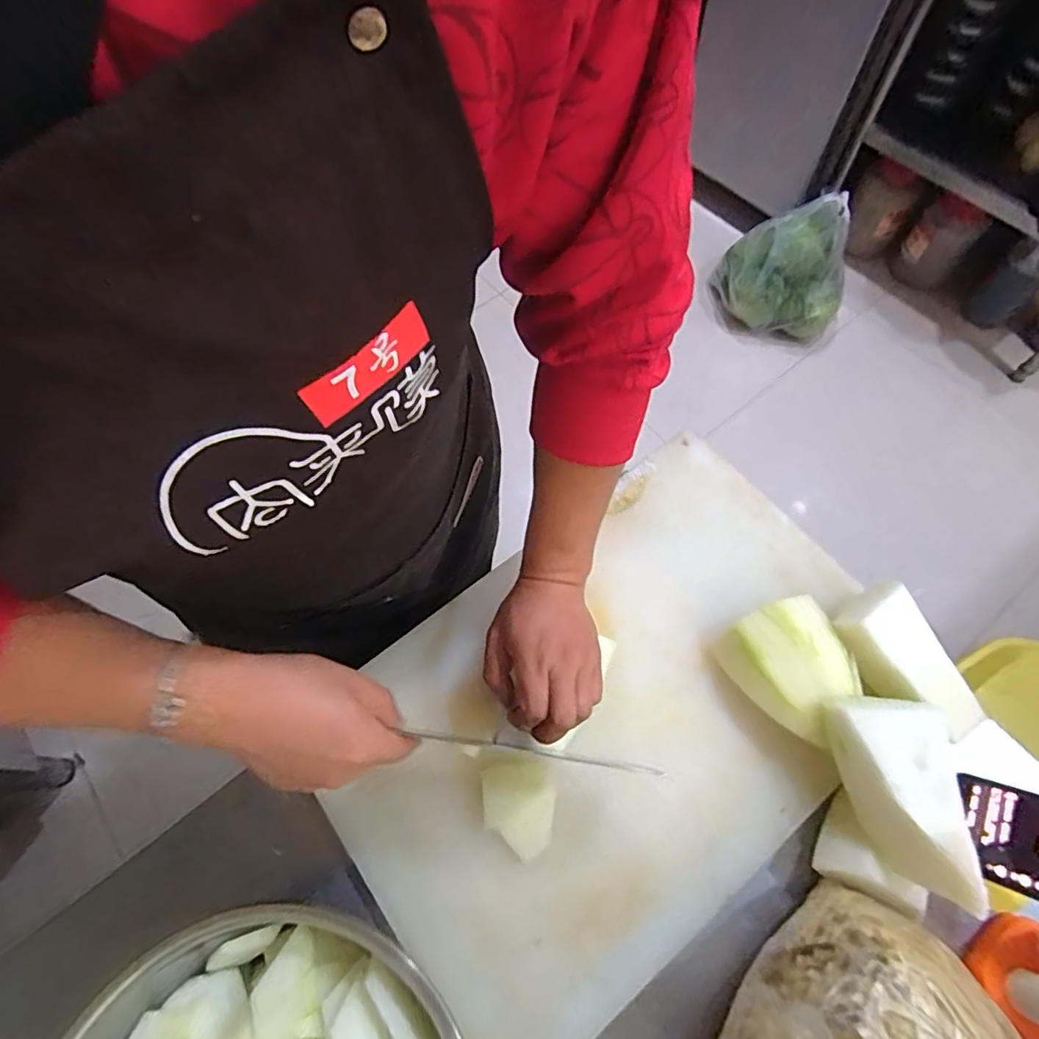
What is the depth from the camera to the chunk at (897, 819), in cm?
44.0
